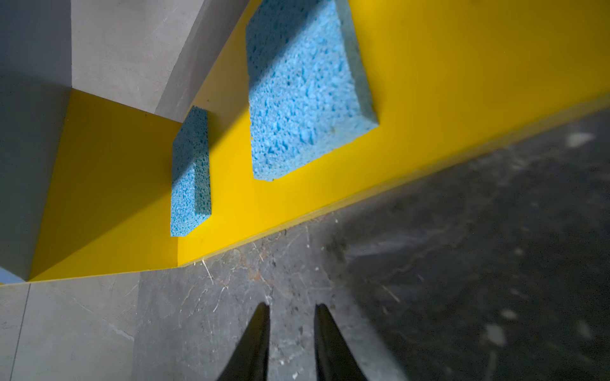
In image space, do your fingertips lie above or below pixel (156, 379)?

Above

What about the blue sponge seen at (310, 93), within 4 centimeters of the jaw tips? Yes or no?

No

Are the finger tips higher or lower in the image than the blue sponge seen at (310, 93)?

Lower

